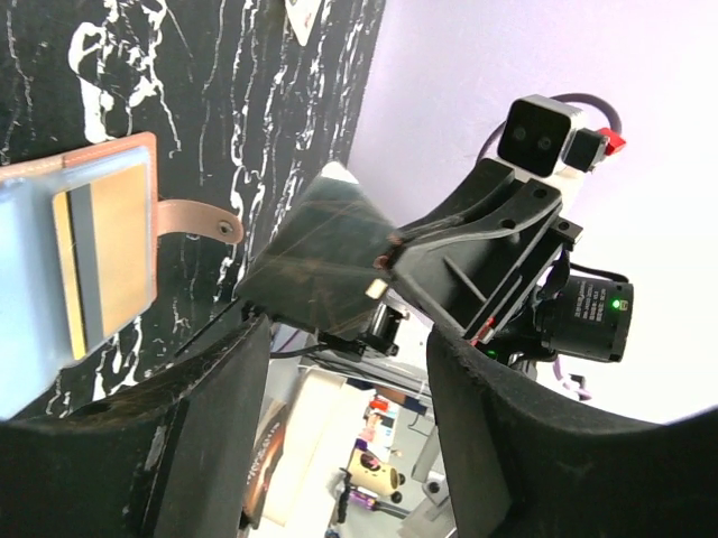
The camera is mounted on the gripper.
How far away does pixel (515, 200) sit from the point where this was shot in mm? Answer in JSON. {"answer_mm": 249}
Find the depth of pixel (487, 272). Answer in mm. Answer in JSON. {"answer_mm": 250}
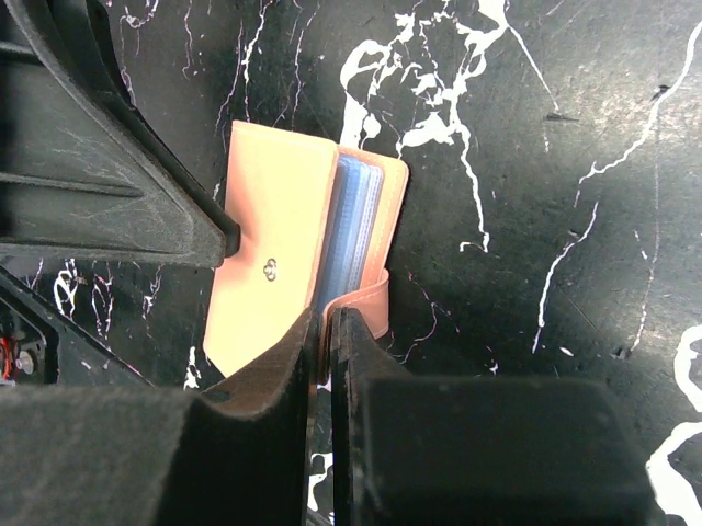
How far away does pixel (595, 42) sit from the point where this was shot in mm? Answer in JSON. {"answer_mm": 127}
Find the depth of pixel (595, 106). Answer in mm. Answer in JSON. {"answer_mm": 129}
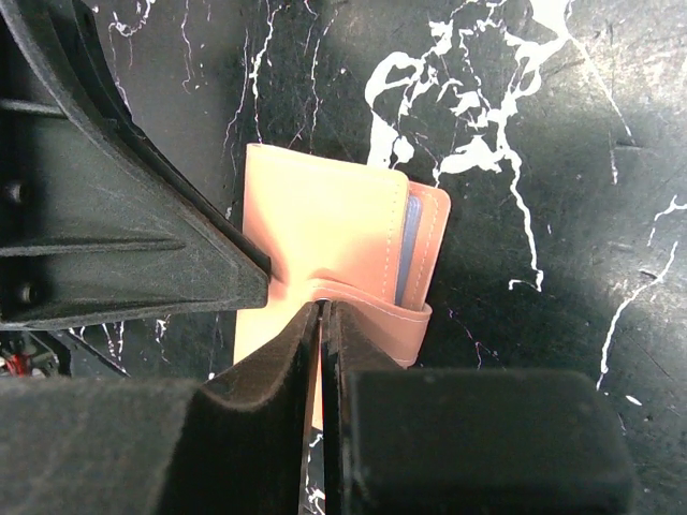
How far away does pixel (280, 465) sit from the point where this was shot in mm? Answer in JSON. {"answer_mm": 65}
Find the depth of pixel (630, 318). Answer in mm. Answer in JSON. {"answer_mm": 124}
